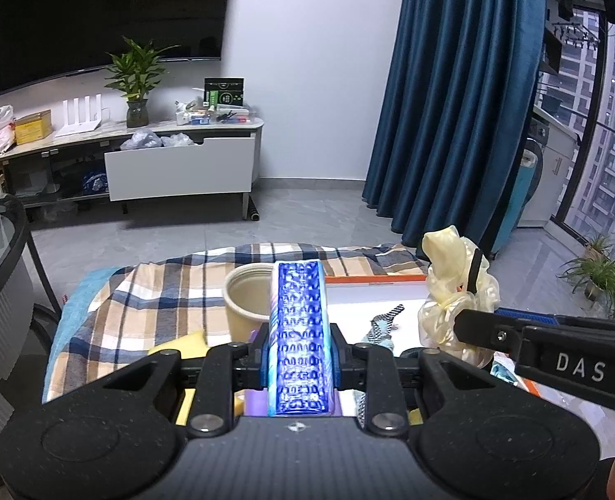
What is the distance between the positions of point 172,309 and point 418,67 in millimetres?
1486

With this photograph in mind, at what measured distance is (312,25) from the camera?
4.279 feet

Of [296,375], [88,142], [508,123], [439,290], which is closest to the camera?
[296,375]

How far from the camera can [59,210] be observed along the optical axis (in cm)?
117.8

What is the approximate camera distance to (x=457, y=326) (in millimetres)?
153

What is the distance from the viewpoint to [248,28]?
48.71 inches

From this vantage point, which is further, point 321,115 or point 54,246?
point 321,115

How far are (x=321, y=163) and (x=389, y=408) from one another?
1838 mm

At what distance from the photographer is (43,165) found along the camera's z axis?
98.2 centimetres

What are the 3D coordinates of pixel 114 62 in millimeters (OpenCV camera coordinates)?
(-803, -805, 927)

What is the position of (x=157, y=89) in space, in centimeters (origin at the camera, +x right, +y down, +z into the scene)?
(-74.3, -81.6, 125.9)

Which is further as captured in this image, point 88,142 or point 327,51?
point 327,51

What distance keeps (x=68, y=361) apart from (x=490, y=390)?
38.3 cm

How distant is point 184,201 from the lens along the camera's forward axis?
1.529 metres

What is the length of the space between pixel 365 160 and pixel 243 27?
109.1 centimetres

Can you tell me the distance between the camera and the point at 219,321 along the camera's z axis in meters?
0.391

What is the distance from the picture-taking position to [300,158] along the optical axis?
5.768 feet

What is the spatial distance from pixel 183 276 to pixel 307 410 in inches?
15.89

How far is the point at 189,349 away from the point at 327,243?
111.7cm

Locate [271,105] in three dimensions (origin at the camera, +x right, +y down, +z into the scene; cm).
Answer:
(-18.6, -78.1, 152.6)

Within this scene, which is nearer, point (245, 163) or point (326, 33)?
point (245, 163)

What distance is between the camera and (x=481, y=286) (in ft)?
0.525

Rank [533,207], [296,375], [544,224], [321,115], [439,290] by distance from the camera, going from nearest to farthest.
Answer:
[296,375] < [439,290] < [321,115] < [533,207] < [544,224]
